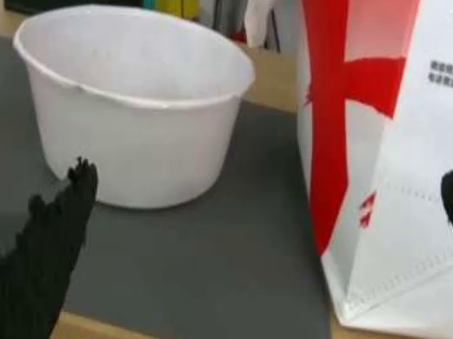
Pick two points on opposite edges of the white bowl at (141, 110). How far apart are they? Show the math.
True size: about 18.6 cm
Endpoints: (27, 76), (230, 137)
Apparent size = sqrt((230 - 27)^2 + (137 - 76)^2) = 212 px
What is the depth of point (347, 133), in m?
0.314
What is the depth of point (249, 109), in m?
0.628
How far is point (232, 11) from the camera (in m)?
2.692
